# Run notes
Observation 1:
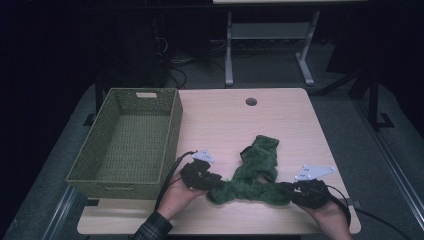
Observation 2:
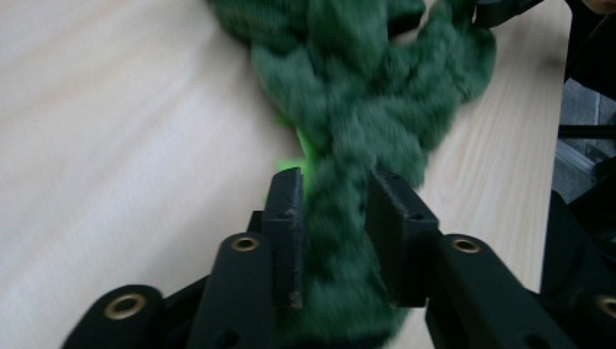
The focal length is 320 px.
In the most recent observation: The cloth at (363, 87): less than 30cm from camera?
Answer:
Yep
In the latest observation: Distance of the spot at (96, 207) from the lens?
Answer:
About 13.1cm
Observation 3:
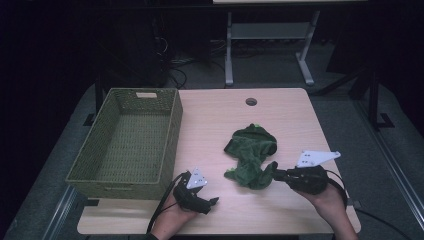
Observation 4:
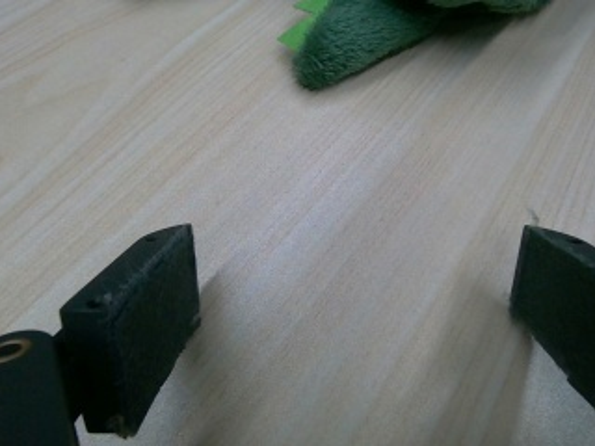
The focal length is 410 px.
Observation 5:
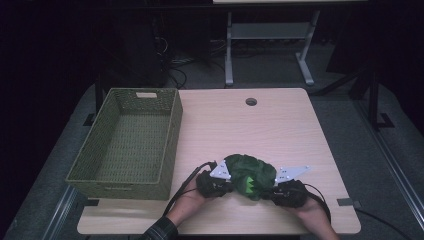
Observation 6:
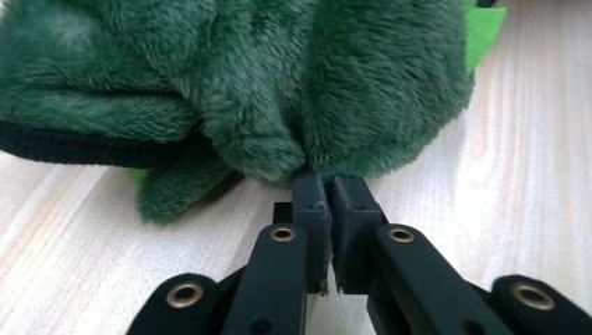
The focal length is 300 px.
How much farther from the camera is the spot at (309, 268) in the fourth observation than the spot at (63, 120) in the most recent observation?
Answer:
2.8cm
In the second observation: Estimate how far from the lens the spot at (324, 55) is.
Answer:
About 16.5cm
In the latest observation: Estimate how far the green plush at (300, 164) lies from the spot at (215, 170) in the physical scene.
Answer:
About 2.7cm
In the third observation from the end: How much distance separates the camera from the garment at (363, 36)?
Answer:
About 13.3cm
